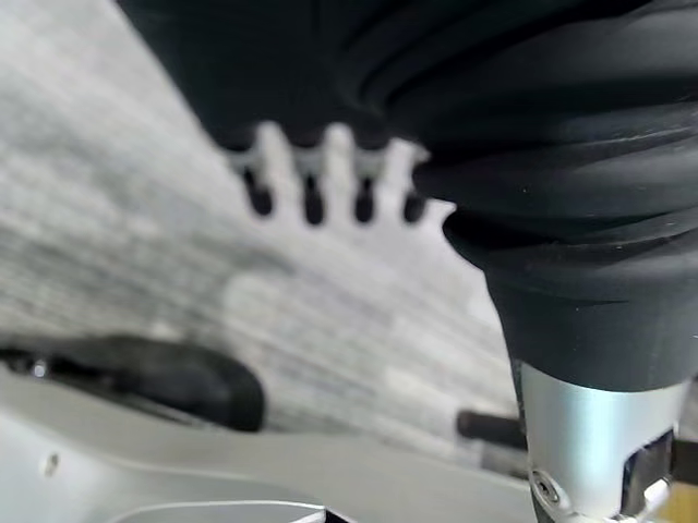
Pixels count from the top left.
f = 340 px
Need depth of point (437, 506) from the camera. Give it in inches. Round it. That's 5 in.
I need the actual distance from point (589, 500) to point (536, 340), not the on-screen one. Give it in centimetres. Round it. My estimate is 6 cm.
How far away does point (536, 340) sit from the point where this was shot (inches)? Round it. Roughly 4 in from the viewpoint.
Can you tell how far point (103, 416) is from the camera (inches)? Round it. 6 in.
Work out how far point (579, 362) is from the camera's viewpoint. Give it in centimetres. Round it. About 9 cm from the camera.
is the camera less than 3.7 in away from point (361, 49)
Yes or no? Yes
